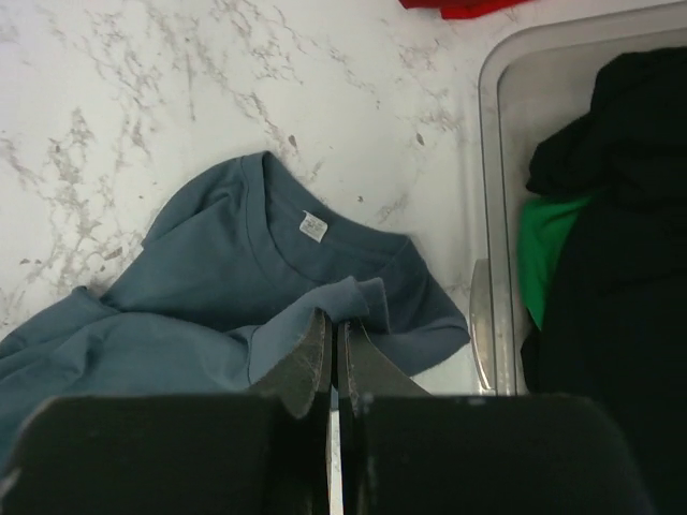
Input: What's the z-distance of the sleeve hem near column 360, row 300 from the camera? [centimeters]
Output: 13.3cm
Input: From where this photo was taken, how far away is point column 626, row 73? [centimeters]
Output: 30.3cm
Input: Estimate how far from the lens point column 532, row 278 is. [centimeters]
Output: 33.0cm
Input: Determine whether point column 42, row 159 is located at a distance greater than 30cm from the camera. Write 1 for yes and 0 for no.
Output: 1
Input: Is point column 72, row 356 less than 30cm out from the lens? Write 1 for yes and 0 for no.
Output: 0
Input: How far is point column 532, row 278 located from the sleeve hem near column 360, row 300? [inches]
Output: 9.7in
